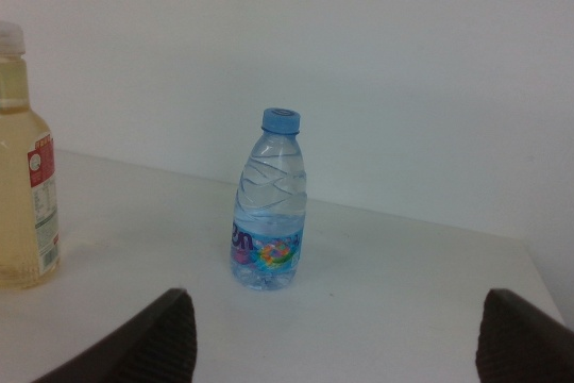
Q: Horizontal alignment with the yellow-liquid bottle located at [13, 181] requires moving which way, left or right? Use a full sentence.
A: Relative to the end effector, the yellow-liquid bottle located at [13, 181] falls on the left.
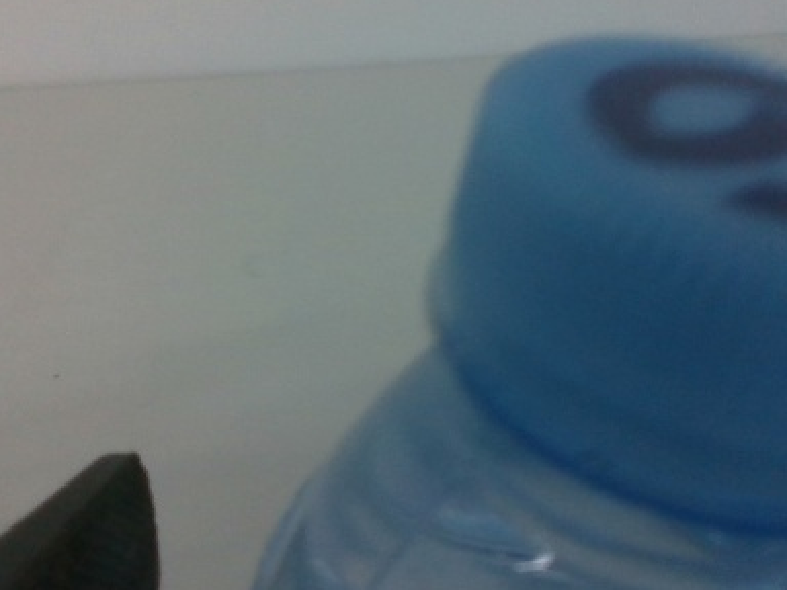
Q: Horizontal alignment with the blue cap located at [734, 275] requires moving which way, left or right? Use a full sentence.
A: Relative to the end effector, the blue cap located at [734, 275] falls on the right.
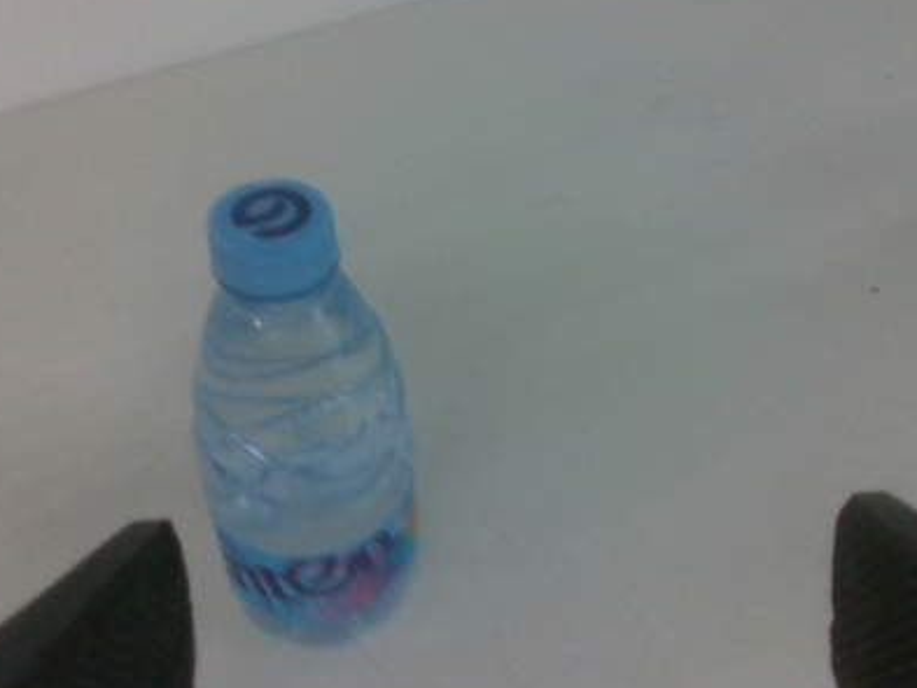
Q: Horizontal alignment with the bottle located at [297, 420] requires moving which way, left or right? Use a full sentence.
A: Relative to the end effector, the bottle located at [297, 420] falls on the left.
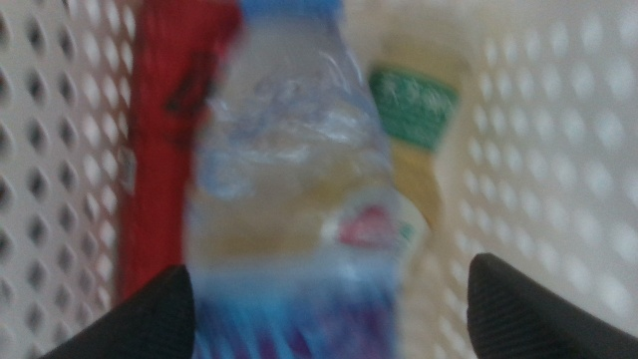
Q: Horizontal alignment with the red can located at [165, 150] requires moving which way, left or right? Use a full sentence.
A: Relative to the end effector, the red can located at [165, 150] falls on the left.
